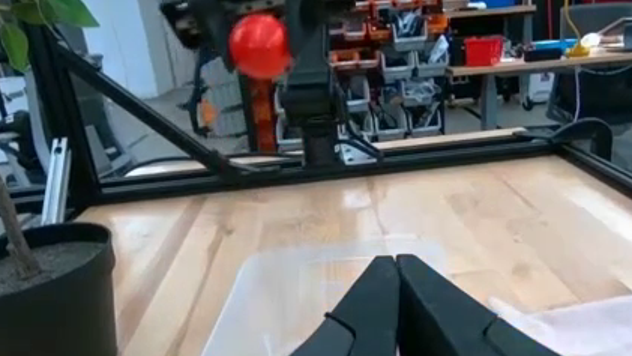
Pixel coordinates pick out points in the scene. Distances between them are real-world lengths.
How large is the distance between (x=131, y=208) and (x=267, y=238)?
265 mm

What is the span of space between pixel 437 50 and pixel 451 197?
5.831ft

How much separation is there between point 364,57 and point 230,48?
1.952 m

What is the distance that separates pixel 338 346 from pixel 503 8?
384.1 centimetres

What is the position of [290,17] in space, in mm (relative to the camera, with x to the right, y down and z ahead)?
(-22, -141, 434)

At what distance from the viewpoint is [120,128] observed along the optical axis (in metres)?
3.536

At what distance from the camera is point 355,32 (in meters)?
2.249

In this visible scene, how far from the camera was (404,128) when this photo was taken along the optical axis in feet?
7.962

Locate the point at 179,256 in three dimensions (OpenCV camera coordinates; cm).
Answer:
(-15.4, 8.9, 55.8)

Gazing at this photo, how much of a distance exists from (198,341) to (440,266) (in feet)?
0.759

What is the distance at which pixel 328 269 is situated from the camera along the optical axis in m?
0.486

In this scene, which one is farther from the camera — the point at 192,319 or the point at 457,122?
the point at 457,122

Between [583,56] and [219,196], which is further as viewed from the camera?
[583,56]

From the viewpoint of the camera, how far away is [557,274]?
425 millimetres

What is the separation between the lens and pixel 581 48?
2396 millimetres

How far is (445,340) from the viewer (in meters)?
0.066

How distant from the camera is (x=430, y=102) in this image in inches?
90.74

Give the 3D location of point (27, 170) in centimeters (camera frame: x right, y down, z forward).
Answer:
(-151.4, -3.8, 264.3)

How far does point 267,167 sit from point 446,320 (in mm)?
701

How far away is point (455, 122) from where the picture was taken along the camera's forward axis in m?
3.310

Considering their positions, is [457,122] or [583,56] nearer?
[583,56]

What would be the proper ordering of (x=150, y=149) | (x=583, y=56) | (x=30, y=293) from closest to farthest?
(x=30, y=293) < (x=583, y=56) < (x=150, y=149)

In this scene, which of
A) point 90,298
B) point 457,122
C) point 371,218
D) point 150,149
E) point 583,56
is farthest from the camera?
point 150,149
